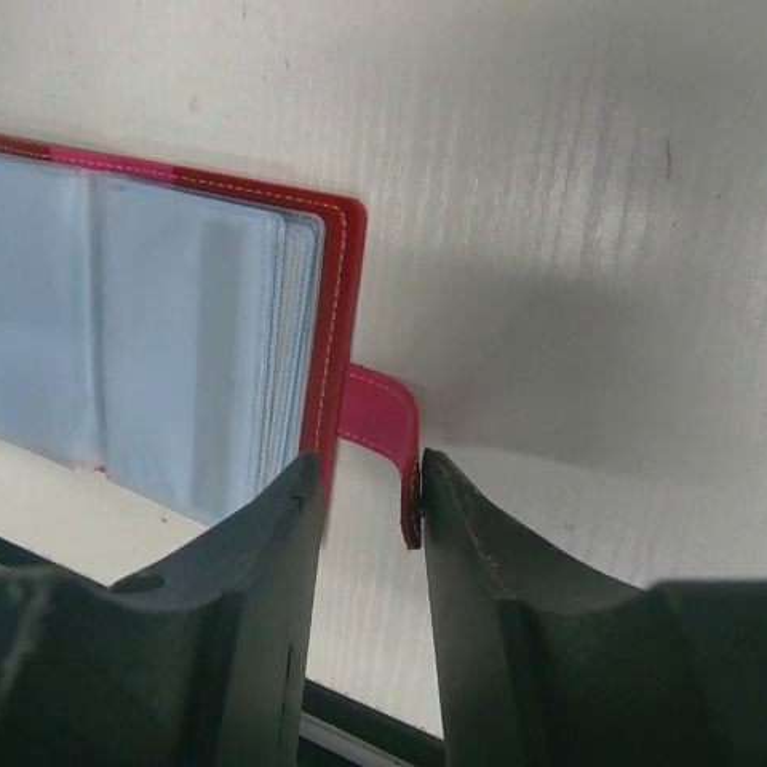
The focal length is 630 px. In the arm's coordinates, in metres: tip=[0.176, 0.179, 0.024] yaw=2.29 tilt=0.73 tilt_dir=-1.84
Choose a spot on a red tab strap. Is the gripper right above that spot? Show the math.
Red tab strap: at (377, 406)
Spot straight below the gripper: (392, 448)
Gap right in the picture: about -0.006 m
Gap up in the picture: about 0.010 m
Picture right, in the arm's axes = (cos(yaw), sin(yaw)) = (cos(2.29), sin(2.29)) = (-0.659, 0.752)
Picture up, in the arm's axes = (-sin(yaw), cos(yaw)) = (-0.752, -0.659)
Move = gap right * picture right + gap up * picture up = -0.006 * (-0.659, 0.752) + 0.010 * (-0.752, -0.659) = (-0.004, -0.011) m
Goal = tip + move = (0.176, 0.179) + (-0.004, -0.011) = (0.172, 0.168) m
Distance to move = sqrt((-0.004)^2 + (-0.011)^2) = 0.012 m
Lined up (within 0.02 m)? 0.012 < 0.02, so yes
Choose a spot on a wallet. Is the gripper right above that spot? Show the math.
Wallet: at (149, 315)
Spot straight below the gripper: (392, 448)
Gap right in the picture: about -0.073 m
Gap up in the picture: about 0.031 m
Picture right, in the arm's axes = (cos(yaw), sin(yaw)) = (cos(2.29), sin(2.29)) = (-0.659, 0.752)
Picture up, in the arm's axes = (-sin(yaw), cos(yaw)) = (-0.752, -0.659)
Move = gap right * picture right + gap up * picture up = -0.073 * (-0.659, 0.752) + 0.031 * (-0.752, -0.659) = (0.025, -0.075) m
Goal = tip + move = (0.176, 0.179) + (0.025, -0.075) = (0.201, 0.104) m
Distance to move = sqrt(0.025^2 + (-0.075)^2) = 0.079 m
Lined up (within 0.02 m)? 0.079 >= 0.02, so no
